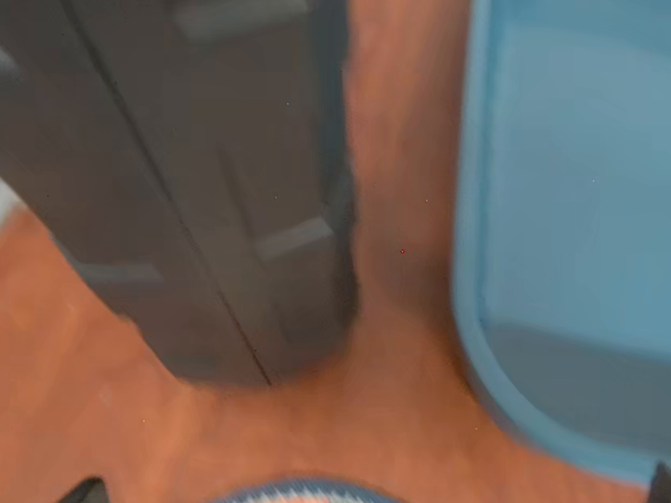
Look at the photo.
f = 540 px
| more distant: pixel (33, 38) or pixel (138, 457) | pixel (138, 457) |
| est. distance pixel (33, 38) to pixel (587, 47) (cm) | 33 |
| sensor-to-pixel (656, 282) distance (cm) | 25 |
